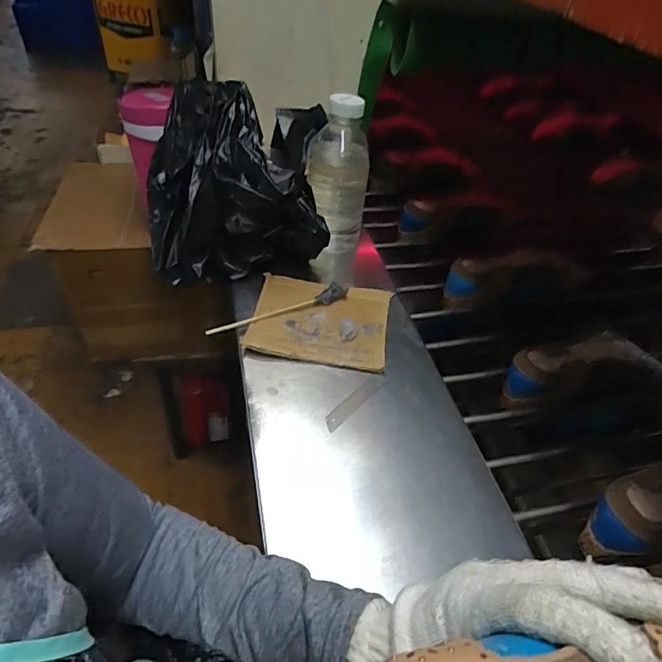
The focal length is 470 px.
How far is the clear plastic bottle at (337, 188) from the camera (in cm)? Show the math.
Edges: (337, 93), (337, 283)
True size ≈ 28.6 cm
Size in pixels = 283 − 93 = 190 px
Depth = focal length × true size ÷ size in pixels = 470 × 28.6 ÷ 190 = 70.7 cm
